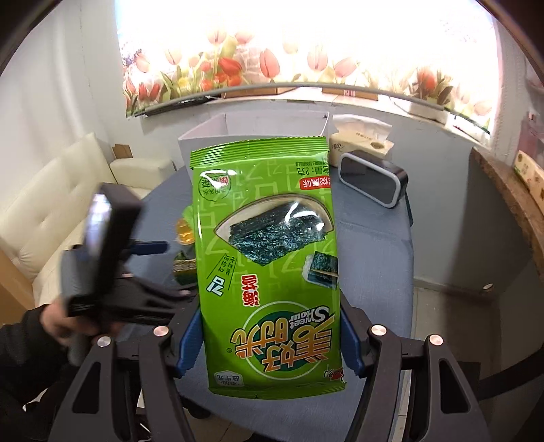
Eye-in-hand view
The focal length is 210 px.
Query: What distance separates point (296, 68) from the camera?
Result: The depth is 455 millimetres.
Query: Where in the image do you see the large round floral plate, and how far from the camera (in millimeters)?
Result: This image doesn't seem to have a large round floral plate in it.
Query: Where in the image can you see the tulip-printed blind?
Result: (289, 65)
